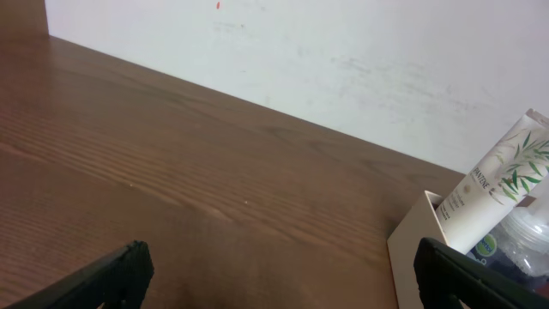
Do we move right or left to line up with the white plastic tube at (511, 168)?
(A) right
(B) left
Answer:
(A) right
What is the depth value of the white plastic tube?
(A) 10.9 cm
(B) 24.0 cm
Answer:
(B) 24.0 cm
